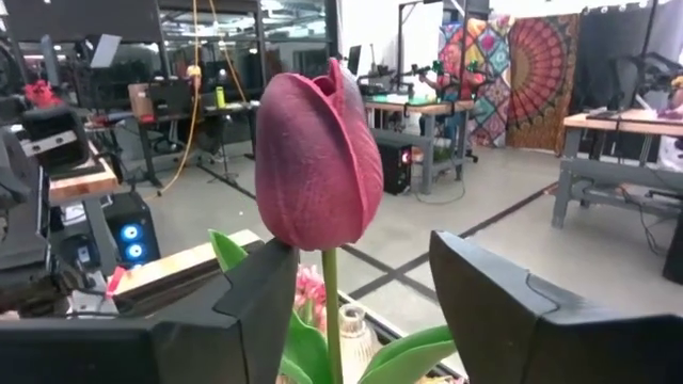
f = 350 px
Q1. What is the separation between the fingertips and the dark red tulip @ (318, 163)?
A1. About 3.5 cm

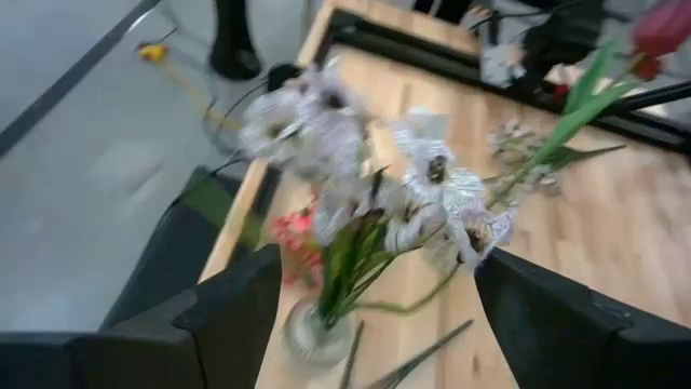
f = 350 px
Q2. What is the separation between the fingertips and the leaf @ (581, 92)?
A2. About 28.2 cm

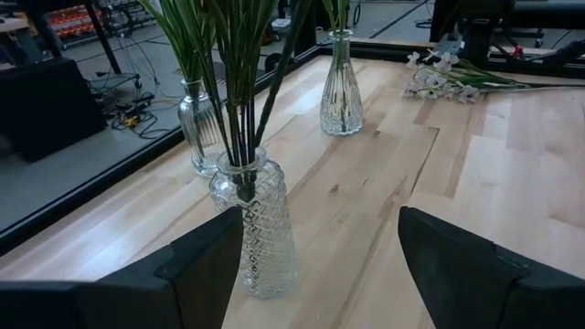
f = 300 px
Q3. What is the separation between the fingertips and the vase @ (342, 110)?
A3. About 35.9 cm

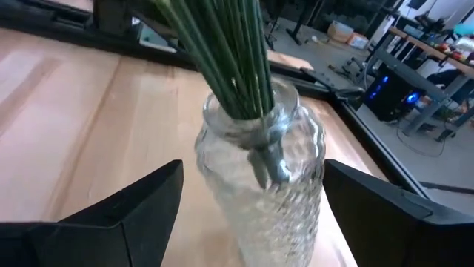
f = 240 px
Q4. What is the separation between the fingertips and the vase @ (261, 154)?
A4. About 1.5 cm

